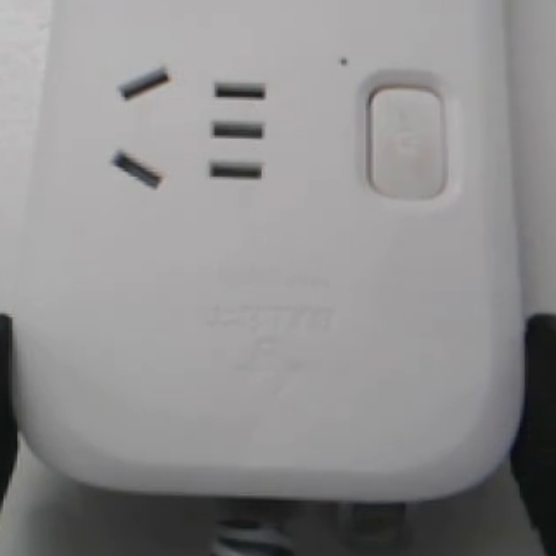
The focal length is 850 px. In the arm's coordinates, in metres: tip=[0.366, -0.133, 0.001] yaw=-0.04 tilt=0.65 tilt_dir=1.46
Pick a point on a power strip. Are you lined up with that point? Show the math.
Power strip: pixel (267, 189)
Spot straight below the gripper: (275, 410)
Offset right in the image: about -0.002 m
Offset up in the image: about 0.029 m
Image right, in the arm's axes = (cos(yaw), sin(yaw)) = (cos(-0.04), sin(-0.04)) = (0.999, -0.040)
Image up, in the arm's axes = (-sin(yaw), cos(yaw)) = (0.040, 0.999)
Move = offset right * image right + offset up * image up = -0.002 * (0.999, -0.040) + 0.029 * (0.040, 0.999) = (-0.001, 0.029) m
Goal = tip + move = (0.366, -0.133) + (-0.001, 0.029) = (0.365, -0.104) m
Distance to move = sqrt((-0.001)^2 + 0.029^2) = 0.029 m
Lined up (within 0.02 m)? 0.029 >= 0.02, so no
